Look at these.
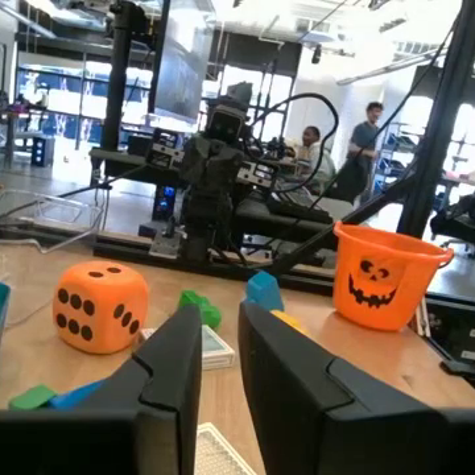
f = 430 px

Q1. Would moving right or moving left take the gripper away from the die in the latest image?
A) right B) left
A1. A

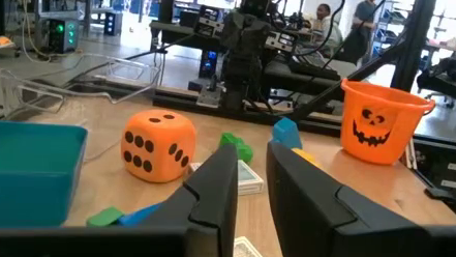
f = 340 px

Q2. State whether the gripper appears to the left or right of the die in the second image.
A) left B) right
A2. B

